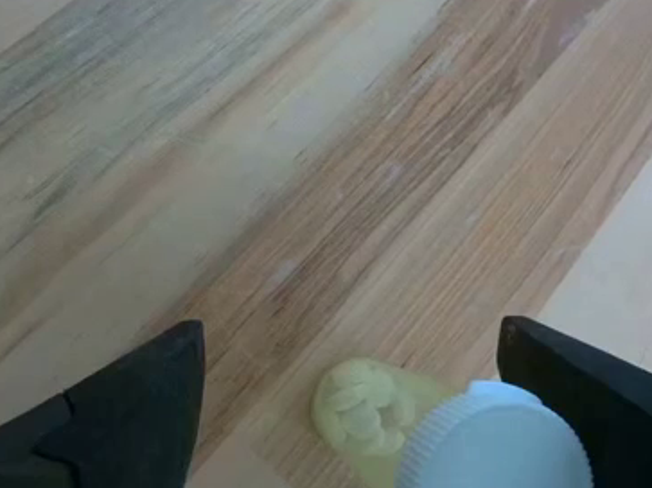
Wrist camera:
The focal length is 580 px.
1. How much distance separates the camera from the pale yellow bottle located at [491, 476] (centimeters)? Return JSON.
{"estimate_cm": 6.9}
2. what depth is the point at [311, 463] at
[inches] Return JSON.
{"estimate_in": 5.1}
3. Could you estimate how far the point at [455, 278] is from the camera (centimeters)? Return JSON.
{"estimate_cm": 14.9}
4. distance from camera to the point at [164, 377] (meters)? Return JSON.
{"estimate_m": 0.081}
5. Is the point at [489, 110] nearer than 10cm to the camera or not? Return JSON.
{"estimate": false}
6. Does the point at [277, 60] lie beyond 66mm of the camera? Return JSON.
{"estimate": true}
